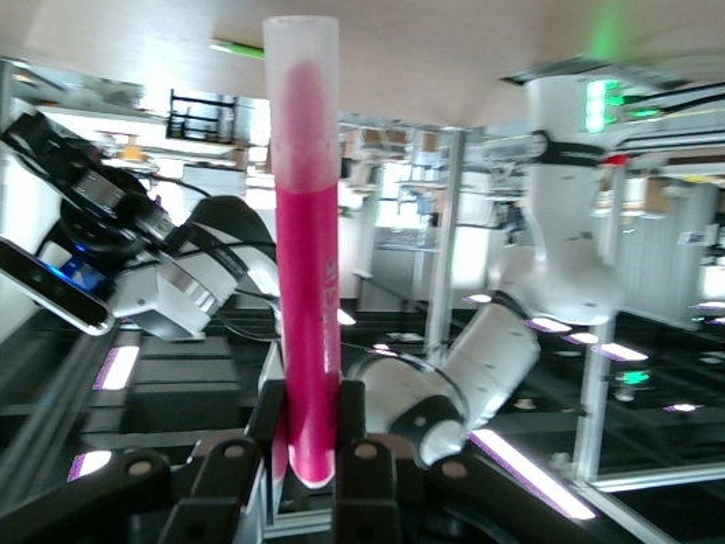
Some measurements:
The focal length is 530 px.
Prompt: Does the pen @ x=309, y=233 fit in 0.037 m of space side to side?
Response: Yes.

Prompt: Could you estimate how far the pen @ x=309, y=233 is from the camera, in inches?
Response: 5

